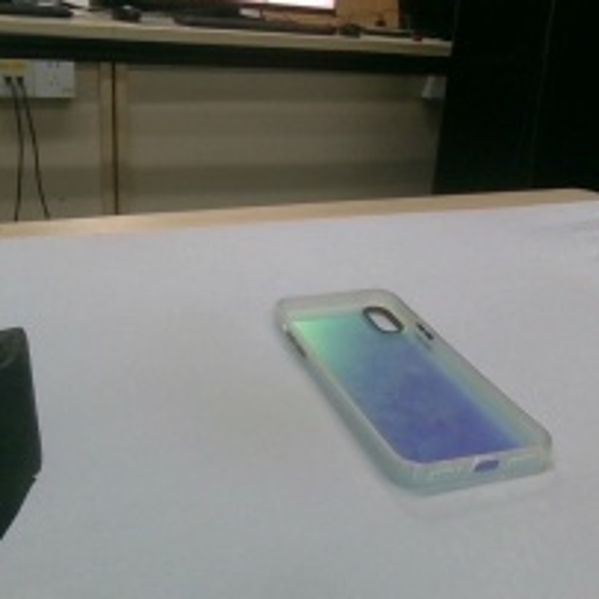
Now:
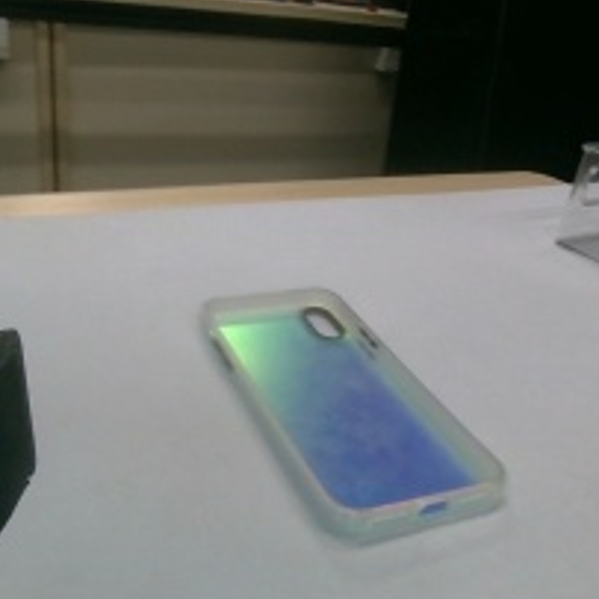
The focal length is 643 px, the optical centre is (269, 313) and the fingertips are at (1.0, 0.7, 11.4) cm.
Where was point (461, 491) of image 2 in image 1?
[512, 451]
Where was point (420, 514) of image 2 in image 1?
[475, 471]
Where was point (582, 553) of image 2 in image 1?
out of view
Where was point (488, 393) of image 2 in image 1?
[536, 378]
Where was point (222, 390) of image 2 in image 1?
[296, 374]
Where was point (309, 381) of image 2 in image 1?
[373, 367]
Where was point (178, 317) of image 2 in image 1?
[253, 314]
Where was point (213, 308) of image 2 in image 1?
[285, 306]
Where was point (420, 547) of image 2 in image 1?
[476, 497]
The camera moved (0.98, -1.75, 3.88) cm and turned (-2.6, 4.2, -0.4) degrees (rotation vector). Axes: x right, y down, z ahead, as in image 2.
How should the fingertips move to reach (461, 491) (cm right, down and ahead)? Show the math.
In image 1: (512, 451)
Lens distortion: small
With the camera's turn undone = (512, 451) rotated by (2.6, -4.2, 0.4) degrees = (457, 419)
Parallax in y = 419 - 491 = -72 px
Pixels from centre = 419 - 313 = 106 px
Depth = (focal length * move down - pixels from centre * move ahead) / parallax = (643 * (-1.75) - 106 * 3.88) / (-72) = (-1125.25 - 411.28) / (-72) = -1536.53 / (-72) = 21.3 cm
Right of the camera = (x - centre x) * depth / focal length = (461 - 269) * 21.3 / 643 = 6.4 cm
Down from the camera = (y - centre y) * depth / focal length = (491 - 313) * 21.3 / 643 = 5.9 cm
Offset = (right, down, depth) - fingertips = (6.4, 5.9, 21.3) - (1.0, 0.7, 11.4) = (5.4, 5.2, 9.9) cm
Would closing now pinch that exact spot? no
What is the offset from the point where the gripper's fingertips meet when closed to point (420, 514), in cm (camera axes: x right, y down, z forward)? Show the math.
In image 1: (475, 471)
Lens distortion: small
With the camera's turn undone = (475, 471) rotated by (2.6, -4.2, 0.4) degrees = (421, 439)
Parallax in y = 439 - 514 = -75 px
Pixels from centre = 439 - 313 = 126 px
Depth = (focal length * move down - pixels from centre * move ahead) / parallax = (643 * (-1.75) - 126 * 3.88) / (-75) = (-1125.25 - 488.88) / (-75) = -1614.13 / (-75) = 21.5 cm
Right of the camera = (x - centre x) * depth / focal length = (420 - 269) * 21.5 / 643 = 5.0 cm
Down from the camera = (y - centre y) * depth / focal length = (514 - 313) * 21.5 / 643 = 6.7 cm
Offset = (right, down, depth) - fingertips = (5.0, 6.7, 21.5) - (1.0, 0.7, 11.4) = (4.0, 6.0, 10.1) cm
Would closing now pinch that exact spot? no
